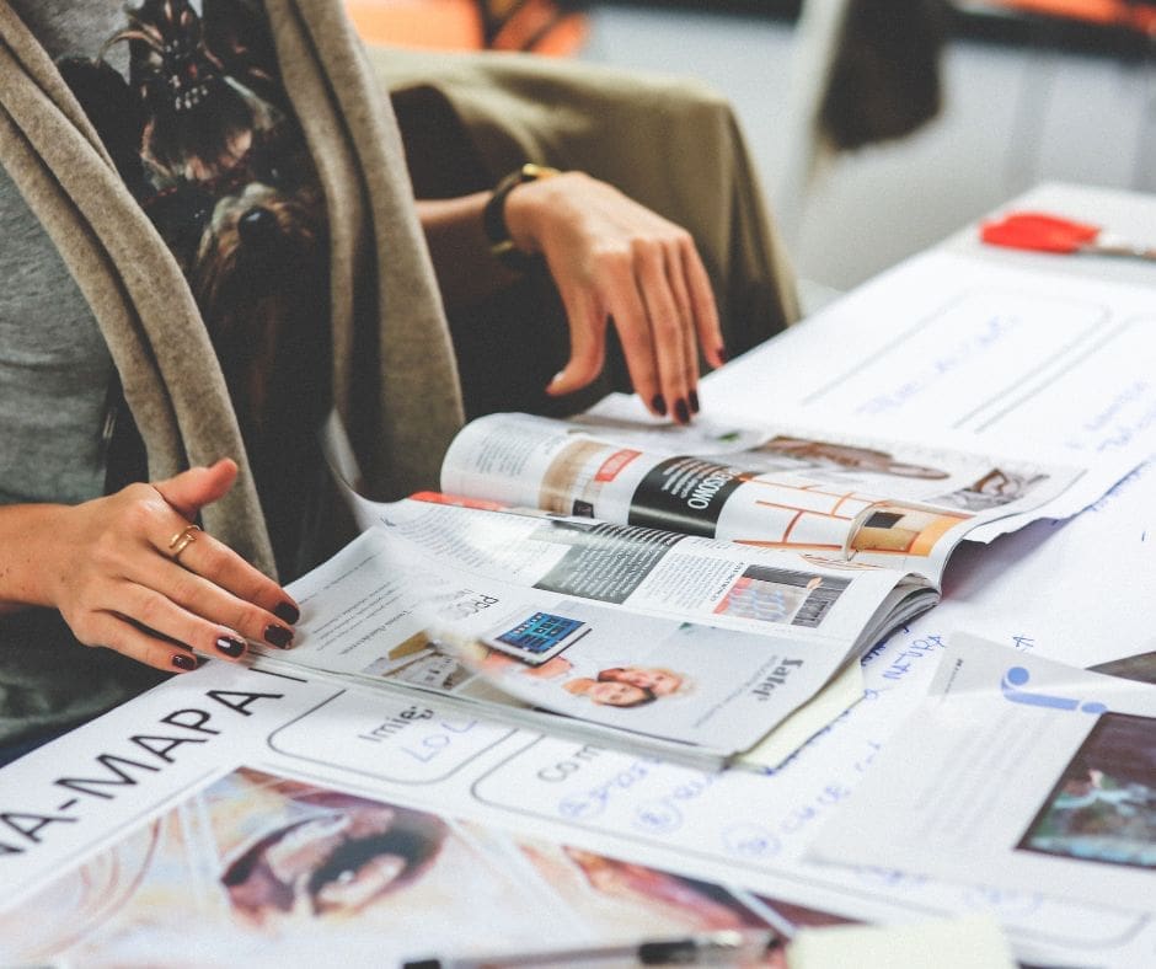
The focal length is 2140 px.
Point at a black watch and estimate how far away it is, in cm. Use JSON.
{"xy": [498, 218], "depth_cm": 140.9}
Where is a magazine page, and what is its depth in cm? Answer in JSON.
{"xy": [558, 646], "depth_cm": 95.4}
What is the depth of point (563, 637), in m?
0.960
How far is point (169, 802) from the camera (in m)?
0.872
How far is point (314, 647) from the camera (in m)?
0.976
